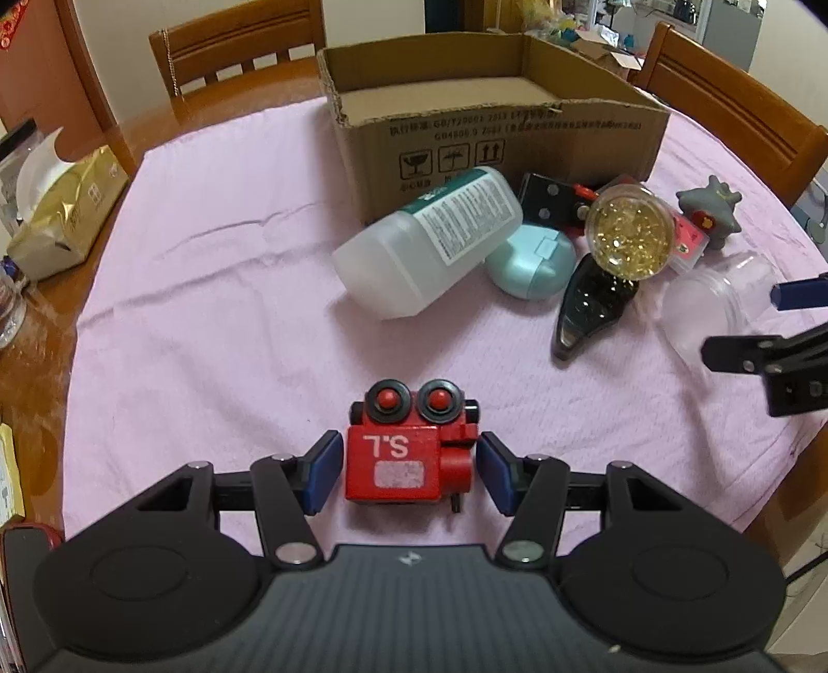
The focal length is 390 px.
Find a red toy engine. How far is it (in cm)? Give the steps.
Position in the image: (409, 442)
Opposite edges: (348, 434), (471, 448)
Size in the image = sqrt((471 - 348)^2 + (448 - 434)^2) = 124 px
Real size: about 4.7 cm
Depth = focal length * real size / size in the image = 390 * 4.7 / 124 = 14.8 cm
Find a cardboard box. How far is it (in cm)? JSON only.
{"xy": [401, 136], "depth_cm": 19.2}
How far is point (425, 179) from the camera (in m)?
0.222
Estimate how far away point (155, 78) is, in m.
1.328
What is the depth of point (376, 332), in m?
0.201
